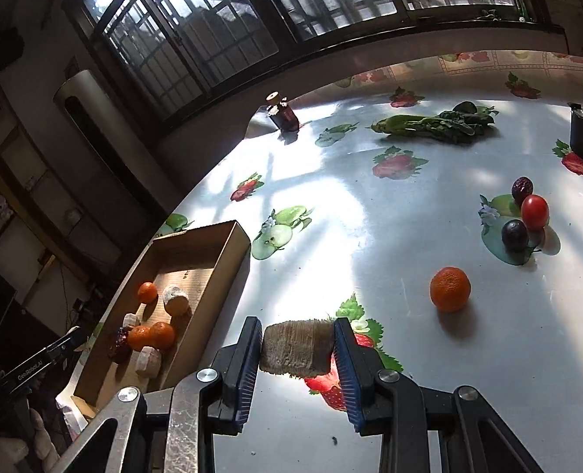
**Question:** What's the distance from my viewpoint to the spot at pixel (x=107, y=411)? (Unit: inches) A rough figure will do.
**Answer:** 2 inches.

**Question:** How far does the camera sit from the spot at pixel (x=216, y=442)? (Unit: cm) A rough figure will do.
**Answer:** 17 centimetres.

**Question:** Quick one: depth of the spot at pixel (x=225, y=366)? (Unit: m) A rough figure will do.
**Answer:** 0.08 metres.

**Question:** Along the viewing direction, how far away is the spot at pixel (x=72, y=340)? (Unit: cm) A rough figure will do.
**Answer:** 20 centimetres.

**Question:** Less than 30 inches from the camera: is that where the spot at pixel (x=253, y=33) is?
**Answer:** No.

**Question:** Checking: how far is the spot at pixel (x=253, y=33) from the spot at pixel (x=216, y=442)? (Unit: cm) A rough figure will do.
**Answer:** 174 centimetres.

